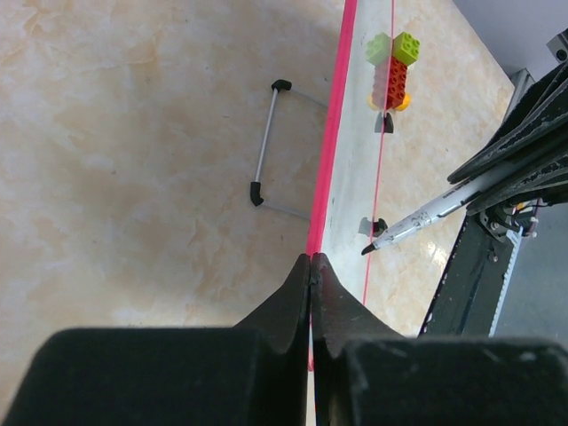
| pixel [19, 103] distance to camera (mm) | 331 |
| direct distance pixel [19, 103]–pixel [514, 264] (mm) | 690 |
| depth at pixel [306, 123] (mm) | 467 |
